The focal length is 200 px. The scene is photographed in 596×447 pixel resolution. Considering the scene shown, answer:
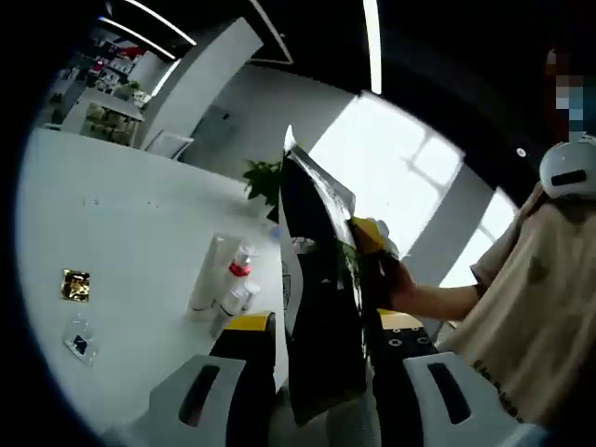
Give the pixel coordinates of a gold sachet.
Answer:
(74, 284)

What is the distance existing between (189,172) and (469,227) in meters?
2.95

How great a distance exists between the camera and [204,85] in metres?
1.76

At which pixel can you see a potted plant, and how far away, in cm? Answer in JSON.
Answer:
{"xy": [264, 176], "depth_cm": 98.4}

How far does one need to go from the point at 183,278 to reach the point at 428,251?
2459mm

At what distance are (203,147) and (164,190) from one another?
2685 millimetres

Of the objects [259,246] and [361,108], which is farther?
[361,108]

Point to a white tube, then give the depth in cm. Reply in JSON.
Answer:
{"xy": [206, 275], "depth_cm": 25.4}

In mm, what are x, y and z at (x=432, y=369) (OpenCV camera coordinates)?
(41, 51, 48)

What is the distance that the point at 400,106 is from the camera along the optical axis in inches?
84.83

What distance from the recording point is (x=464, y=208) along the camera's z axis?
203.6cm

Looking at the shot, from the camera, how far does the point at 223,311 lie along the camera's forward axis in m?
0.26

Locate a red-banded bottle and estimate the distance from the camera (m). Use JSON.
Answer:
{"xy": [237, 269], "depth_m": 0.303}

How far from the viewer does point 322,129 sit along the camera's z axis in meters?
2.36

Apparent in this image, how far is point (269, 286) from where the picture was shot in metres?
0.55

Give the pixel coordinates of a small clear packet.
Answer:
(79, 340)

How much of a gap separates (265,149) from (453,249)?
2.82 m

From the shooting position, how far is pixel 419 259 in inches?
85.72

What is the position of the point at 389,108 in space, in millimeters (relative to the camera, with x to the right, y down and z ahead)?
(976, -1625, 2191)

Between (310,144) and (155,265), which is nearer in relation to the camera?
(155,265)

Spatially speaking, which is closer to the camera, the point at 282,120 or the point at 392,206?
the point at 392,206

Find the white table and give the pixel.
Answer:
(121, 214)

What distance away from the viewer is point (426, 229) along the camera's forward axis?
2.15 m
